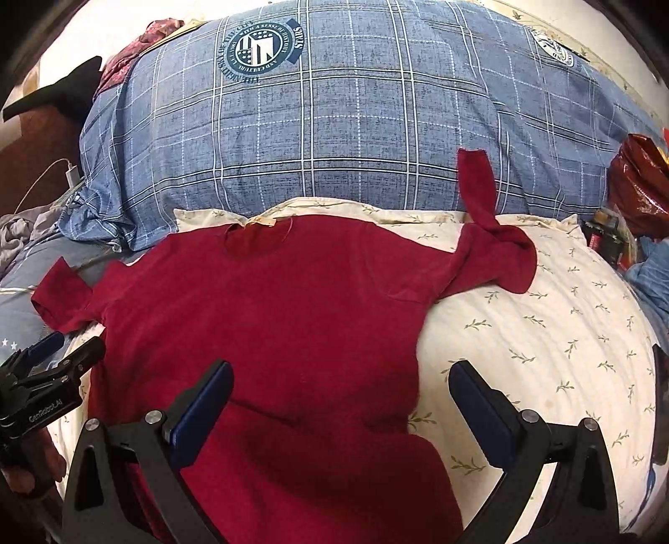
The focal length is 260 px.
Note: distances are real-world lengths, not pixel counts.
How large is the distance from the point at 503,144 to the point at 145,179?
0.631 m

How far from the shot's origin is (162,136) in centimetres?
32.7

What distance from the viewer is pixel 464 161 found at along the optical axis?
31.1 cm

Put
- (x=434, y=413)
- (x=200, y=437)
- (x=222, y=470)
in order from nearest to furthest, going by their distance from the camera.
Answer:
(x=200, y=437) < (x=222, y=470) < (x=434, y=413)

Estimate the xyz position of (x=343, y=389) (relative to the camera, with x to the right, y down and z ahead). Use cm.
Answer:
(0.3, 6.9, 16.0)

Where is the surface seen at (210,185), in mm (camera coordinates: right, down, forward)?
(-209, -164, 362)

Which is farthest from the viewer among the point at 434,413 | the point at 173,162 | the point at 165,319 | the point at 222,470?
the point at 173,162

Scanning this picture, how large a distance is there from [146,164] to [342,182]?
38.1cm

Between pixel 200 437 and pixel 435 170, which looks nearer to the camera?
pixel 200 437

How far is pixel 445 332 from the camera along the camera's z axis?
194 mm

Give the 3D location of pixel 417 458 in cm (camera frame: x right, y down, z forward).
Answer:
(4.6, 10.0, 11.8)

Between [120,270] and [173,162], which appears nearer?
[120,270]

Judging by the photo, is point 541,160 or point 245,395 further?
point 541,160

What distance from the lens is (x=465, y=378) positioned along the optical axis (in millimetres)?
89

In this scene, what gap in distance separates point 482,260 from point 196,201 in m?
0.434

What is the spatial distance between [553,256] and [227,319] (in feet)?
1.344

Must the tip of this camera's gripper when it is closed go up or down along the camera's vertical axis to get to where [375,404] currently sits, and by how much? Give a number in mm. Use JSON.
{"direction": "down", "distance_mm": 40}

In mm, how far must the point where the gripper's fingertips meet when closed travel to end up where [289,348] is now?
71

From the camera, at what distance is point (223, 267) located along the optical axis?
27.4 cm

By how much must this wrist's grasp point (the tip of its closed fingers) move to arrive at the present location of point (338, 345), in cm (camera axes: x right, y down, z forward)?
(-0.1, 0.8, 5.7)

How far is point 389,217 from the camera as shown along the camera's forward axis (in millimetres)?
349

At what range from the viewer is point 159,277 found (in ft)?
0.865

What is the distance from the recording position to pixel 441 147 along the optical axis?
1.044 ft

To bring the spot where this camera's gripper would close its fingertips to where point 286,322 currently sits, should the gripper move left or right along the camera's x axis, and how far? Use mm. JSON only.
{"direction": "left", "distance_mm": 44}

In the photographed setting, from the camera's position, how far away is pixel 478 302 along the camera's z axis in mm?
216

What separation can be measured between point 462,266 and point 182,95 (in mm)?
518

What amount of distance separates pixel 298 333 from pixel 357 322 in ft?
0.155
